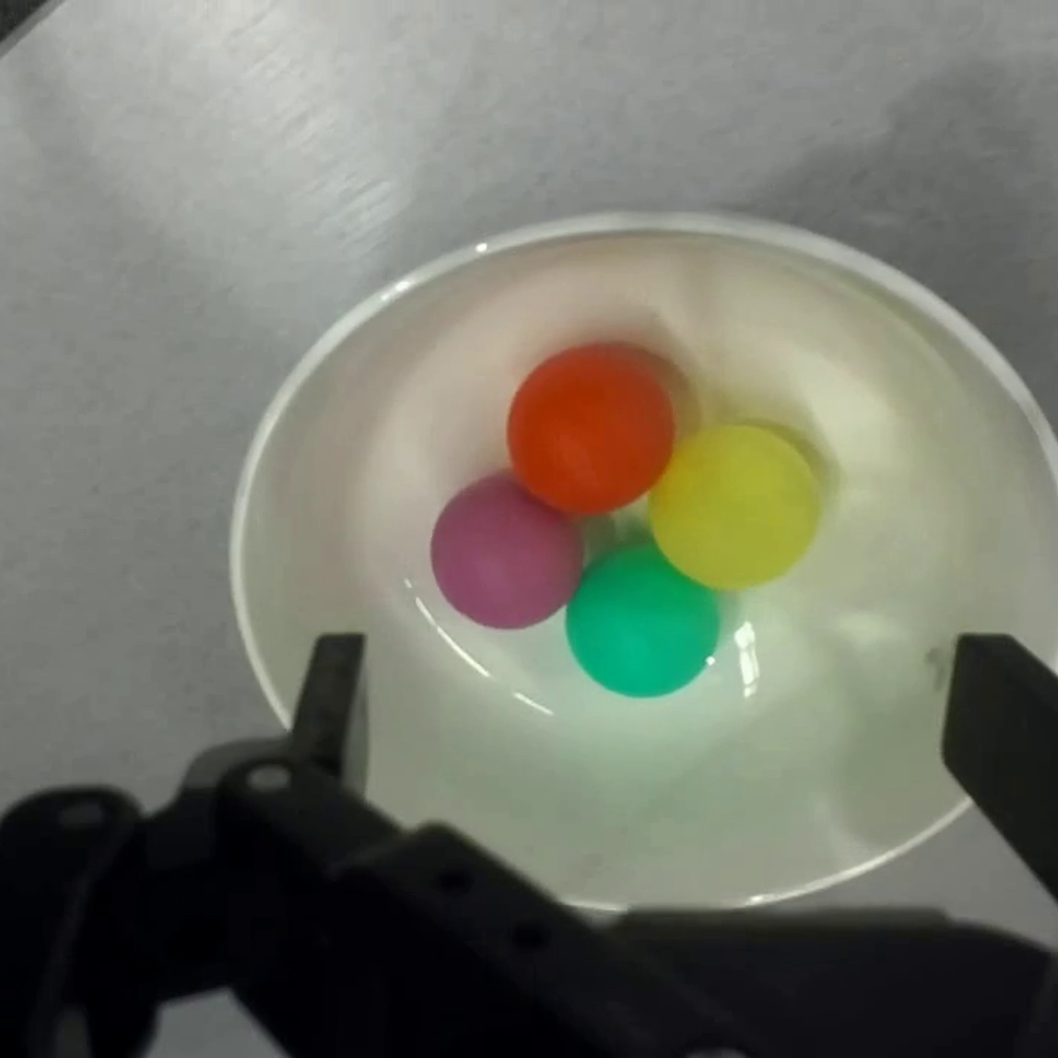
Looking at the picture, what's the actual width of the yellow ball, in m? 0.038 m
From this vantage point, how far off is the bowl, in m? 0.279 m
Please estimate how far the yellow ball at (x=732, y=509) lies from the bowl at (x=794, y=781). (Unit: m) 0.077 m
